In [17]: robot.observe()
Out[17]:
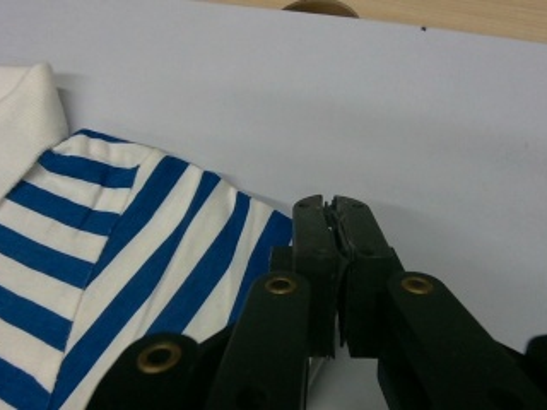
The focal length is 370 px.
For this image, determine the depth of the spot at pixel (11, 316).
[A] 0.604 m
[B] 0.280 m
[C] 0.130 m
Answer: [C] 0.130 m
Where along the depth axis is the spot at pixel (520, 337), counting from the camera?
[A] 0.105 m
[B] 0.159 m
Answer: [A] 0.105 m
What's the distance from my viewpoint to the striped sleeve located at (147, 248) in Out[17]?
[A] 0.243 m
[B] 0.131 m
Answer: [B] 0.131 m
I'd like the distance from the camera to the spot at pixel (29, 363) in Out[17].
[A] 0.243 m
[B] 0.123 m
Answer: [B] 0.123 m
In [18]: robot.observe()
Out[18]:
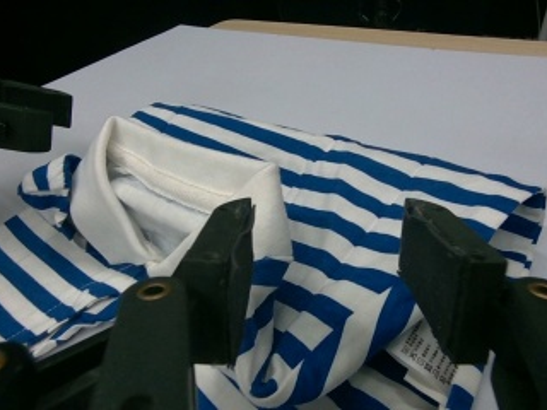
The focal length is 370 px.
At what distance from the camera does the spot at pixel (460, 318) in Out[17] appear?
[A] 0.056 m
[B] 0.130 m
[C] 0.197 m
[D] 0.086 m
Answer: [A] 0.056 m
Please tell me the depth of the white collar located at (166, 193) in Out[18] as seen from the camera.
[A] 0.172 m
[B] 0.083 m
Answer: [A] 0.172 m
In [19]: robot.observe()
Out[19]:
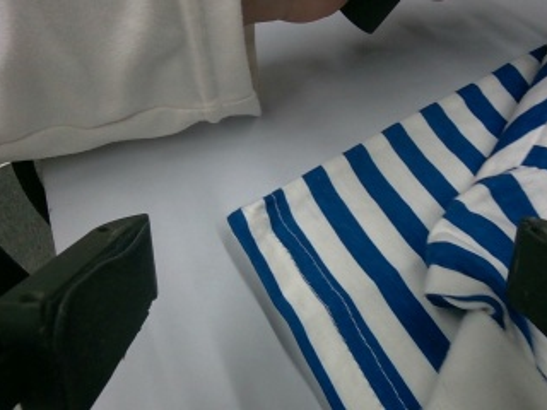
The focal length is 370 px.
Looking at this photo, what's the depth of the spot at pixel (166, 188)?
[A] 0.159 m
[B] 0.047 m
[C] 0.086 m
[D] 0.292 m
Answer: [A] 0.159 m
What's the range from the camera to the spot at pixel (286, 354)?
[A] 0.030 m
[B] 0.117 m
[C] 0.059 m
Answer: [B] 0.117 m
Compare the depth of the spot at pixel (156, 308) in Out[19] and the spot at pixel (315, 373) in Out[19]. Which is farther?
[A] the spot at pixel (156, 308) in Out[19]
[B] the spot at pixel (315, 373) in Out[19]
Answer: [A] the spot at pixel (156, 308) in Out[19]
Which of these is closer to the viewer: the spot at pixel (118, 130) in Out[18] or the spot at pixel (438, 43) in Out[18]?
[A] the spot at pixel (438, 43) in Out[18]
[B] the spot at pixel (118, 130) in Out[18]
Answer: [B] the spot at pixel (118, 130) in Out[18]
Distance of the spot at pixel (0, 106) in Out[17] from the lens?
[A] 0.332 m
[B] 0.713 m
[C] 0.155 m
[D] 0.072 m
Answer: [C] 0.155 m
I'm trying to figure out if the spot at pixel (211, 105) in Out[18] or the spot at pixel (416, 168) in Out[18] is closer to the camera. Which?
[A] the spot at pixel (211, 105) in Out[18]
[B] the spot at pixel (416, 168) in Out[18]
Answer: [B] the spot at pixel (416, 168) in Out[18]
